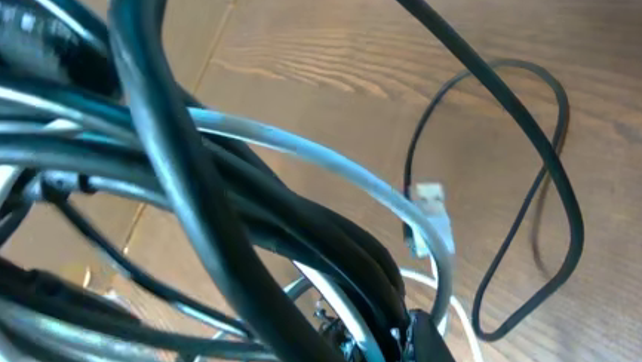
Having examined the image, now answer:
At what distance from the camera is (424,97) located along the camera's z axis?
1.571 ft

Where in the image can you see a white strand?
(371,347)

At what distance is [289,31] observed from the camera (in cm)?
73.2

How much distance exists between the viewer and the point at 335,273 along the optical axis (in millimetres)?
89

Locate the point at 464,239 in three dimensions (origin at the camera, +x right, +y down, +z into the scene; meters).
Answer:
(0.121, 0.049, 0.393)

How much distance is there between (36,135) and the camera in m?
0.081

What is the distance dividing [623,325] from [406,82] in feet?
1.017

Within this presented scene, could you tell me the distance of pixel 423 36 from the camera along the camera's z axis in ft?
1.669

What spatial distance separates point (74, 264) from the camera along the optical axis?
2.965ft

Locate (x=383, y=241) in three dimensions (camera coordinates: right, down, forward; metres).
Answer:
(0.061, 0.058, 0.459)

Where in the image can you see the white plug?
[430,205]

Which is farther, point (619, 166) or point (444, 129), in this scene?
point (444, 129)

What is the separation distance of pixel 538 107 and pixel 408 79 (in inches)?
6.29

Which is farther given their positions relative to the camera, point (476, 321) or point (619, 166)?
point (476, 321)

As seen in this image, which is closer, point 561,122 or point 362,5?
point 561,122

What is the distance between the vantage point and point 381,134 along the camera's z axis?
20.06 inches

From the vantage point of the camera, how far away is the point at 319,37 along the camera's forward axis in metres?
0.664

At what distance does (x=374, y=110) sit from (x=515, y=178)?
0.199m

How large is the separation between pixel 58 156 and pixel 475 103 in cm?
39.8
